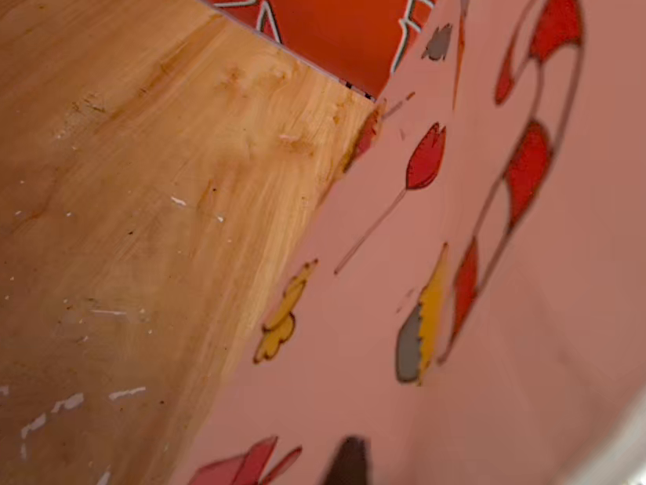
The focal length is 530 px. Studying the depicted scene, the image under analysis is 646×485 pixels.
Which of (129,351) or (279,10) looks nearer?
(129,351)

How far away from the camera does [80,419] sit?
0.326 meters

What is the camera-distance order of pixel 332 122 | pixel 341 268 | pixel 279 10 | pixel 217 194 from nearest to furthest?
pixel 341 268
pixel 217 194
pixel 332 122
pixel 279 10

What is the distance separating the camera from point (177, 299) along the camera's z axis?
39.1cm

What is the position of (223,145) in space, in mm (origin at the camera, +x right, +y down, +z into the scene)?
(-88, -86, 502)

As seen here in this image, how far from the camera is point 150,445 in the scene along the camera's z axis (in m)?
0.331

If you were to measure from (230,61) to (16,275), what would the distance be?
1.038ft

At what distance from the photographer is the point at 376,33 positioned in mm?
708

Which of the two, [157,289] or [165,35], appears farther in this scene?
[165,35]

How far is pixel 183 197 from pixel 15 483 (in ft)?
0.670

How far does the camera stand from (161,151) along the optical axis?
1.522 feet

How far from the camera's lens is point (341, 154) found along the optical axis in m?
0.575

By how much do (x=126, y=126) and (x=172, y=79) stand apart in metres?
0.087

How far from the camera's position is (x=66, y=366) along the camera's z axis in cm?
33.9

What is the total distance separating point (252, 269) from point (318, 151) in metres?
0.177

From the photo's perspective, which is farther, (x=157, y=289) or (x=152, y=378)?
(x=157, y=289)

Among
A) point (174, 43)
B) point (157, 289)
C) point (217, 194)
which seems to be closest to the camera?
point (157, 289)

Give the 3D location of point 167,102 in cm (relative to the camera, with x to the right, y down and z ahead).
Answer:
(-13.8, -12.3, 50.5)

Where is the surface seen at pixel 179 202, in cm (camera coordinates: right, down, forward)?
(-10.8, -3.2, 44.1)

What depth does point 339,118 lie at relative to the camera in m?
0.616

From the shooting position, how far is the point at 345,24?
71.0 cm

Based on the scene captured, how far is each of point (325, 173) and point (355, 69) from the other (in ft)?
0.897

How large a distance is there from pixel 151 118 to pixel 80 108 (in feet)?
0.173
